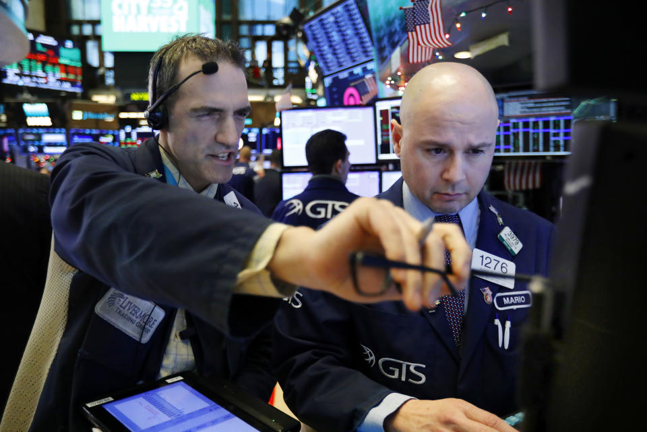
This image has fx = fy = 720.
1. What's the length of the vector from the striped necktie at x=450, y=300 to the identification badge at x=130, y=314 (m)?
About 0.516 meters.
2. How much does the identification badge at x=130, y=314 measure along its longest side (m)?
About 0.102 meters.
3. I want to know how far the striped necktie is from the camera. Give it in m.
About 1.158 meters.
